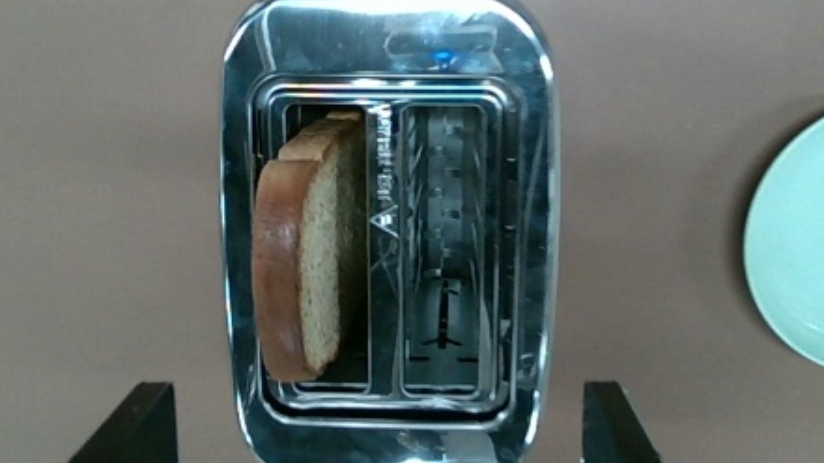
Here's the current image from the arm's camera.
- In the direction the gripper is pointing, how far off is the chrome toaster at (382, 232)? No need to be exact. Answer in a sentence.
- For the fingertips to be even with the chrome toaster at (382, 232), the arm must advance 7 in.
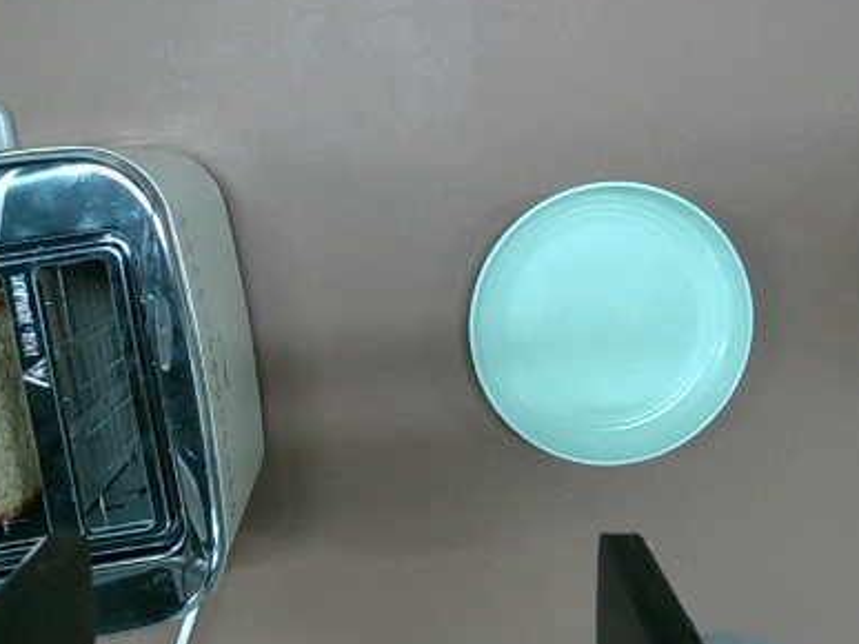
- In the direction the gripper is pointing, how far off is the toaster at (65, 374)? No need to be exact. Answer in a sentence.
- For the fingertips to be even with the toaster at (65, 374), the arm must advance 10 in.
